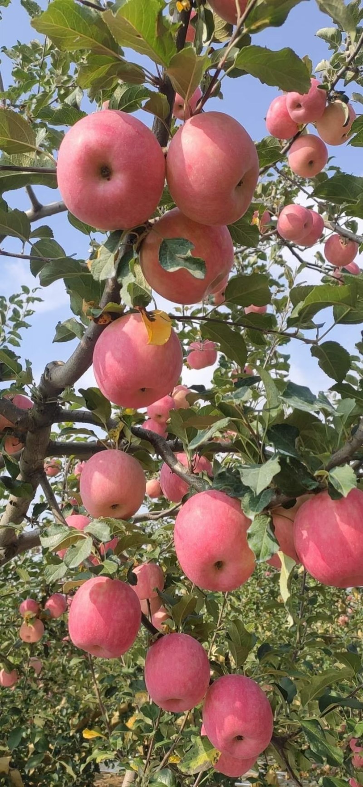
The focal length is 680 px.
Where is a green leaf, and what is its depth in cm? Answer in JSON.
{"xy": [275, 67], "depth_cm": 54.5}
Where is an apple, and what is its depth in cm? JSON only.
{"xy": [110, 171], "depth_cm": 55.0}
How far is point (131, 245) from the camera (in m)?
0.594
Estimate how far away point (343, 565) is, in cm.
56.8
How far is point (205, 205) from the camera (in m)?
0.535
